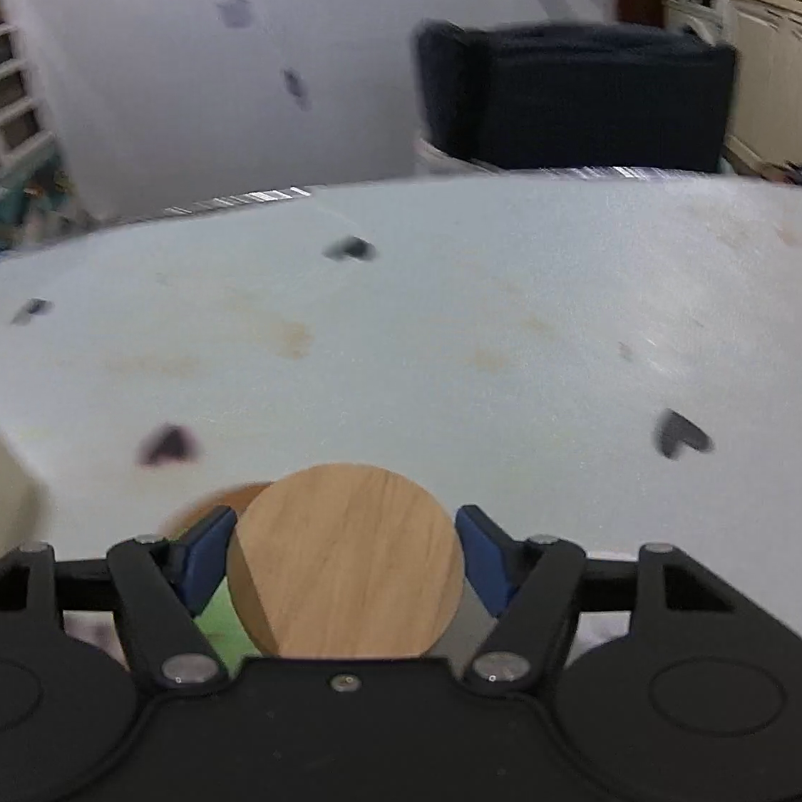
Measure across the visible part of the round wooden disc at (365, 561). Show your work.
Physical span ≈ 5.4 cm
Endpoints: (228, 561), (463, 561)
Span in the image = 463 - 228 = 235 px
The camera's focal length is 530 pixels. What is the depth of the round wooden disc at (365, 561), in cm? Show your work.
Distance from the camera = focal length × physical span / span in the image = 530 × 5.4 / 235 = 12.2 cm
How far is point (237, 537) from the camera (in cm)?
11.9
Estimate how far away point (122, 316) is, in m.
0.333
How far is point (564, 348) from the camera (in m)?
0.244
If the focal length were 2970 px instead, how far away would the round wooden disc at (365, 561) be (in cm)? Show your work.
Distance from the camera = focal length × physical span / span in the image = 2970 × 5.4 / 235 = 68.2 cm
